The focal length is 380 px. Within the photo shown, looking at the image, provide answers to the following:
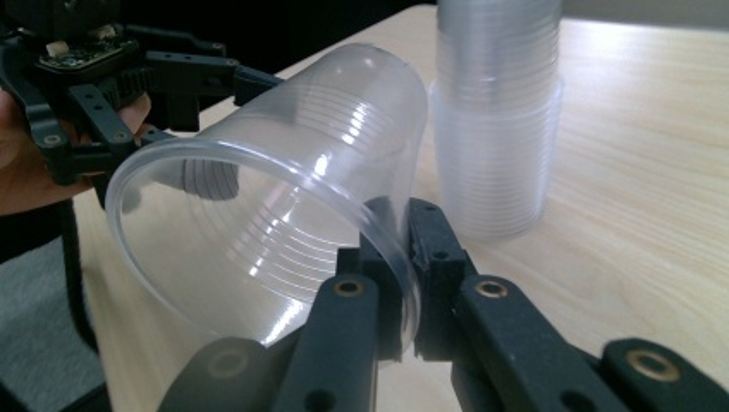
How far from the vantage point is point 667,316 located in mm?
187

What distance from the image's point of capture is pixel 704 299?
0.19 m

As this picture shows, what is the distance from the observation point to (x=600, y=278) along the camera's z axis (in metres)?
0.21

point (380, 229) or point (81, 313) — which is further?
point (81, 313)

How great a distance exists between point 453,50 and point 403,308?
5.76 inches

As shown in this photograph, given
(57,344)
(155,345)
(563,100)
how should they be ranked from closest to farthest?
(155,345) → (563,100) → (57,344)

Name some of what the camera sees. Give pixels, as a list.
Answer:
- cup [284, 213]

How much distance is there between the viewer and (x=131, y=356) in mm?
240

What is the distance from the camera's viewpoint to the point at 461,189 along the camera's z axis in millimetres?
231

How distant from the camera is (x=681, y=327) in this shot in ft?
0.60

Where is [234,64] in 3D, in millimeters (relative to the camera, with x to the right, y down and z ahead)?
(-73, -80, 211)

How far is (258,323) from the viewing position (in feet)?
0.53

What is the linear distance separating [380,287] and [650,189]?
25.3cm

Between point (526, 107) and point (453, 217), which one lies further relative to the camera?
point (453, 217)

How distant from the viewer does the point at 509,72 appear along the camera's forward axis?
0.571 ft

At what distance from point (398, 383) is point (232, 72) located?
0.19 meters

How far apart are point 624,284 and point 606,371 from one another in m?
0.18

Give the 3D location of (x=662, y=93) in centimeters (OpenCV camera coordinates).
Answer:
(25.8, -9.7, 32.0)
